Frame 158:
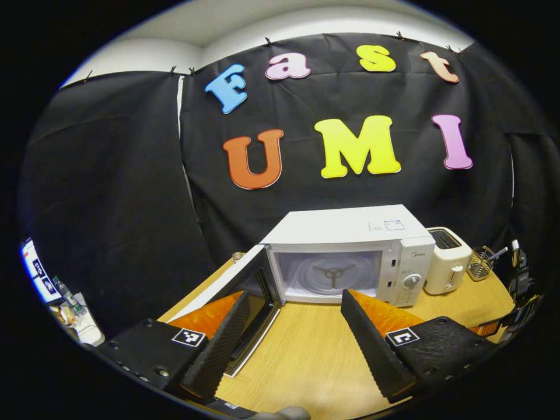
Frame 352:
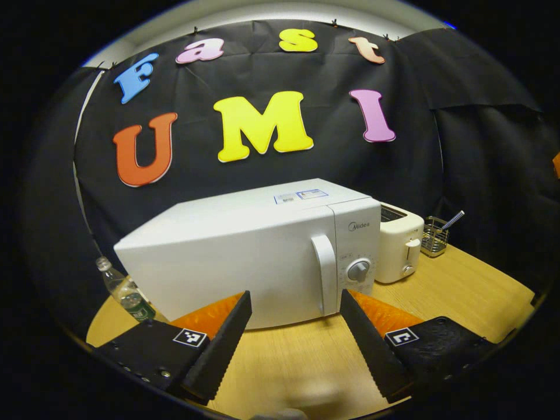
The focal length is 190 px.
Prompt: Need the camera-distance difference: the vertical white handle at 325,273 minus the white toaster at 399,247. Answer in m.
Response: -0.082

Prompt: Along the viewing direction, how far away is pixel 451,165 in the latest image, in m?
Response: 0.633

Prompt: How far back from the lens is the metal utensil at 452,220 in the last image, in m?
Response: 0.330

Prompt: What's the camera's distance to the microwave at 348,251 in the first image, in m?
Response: 0.382

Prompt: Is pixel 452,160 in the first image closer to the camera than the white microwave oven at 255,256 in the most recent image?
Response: no

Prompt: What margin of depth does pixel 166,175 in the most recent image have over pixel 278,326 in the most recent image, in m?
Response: 0.300

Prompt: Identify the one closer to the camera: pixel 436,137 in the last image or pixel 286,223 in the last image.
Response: pixel 286,223 in the last image

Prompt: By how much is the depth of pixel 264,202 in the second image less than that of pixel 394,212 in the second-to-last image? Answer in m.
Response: 0.168

